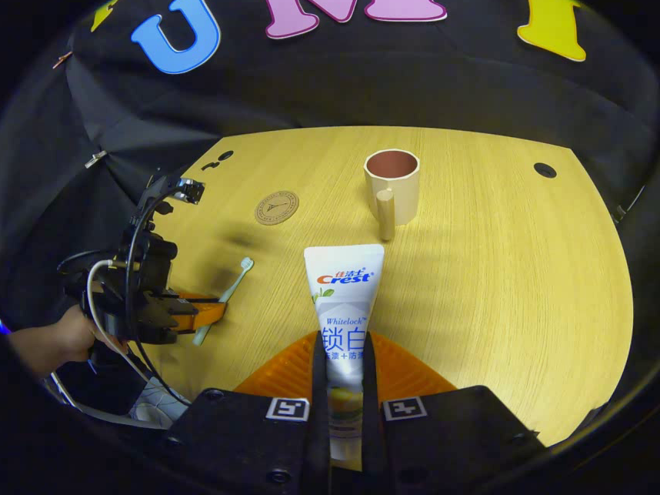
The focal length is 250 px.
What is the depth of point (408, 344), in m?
0.253
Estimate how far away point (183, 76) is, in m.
0.468
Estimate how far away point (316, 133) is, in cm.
64.3
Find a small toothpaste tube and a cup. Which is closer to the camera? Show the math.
Small toothpaste tube: at (341, 266), depth ~ 14.6 cm
Cup: at (392, 165), depth ~ 36.7 cm
Compare the depths: 14.6 < 36.7
Answer: small toothpaste tube
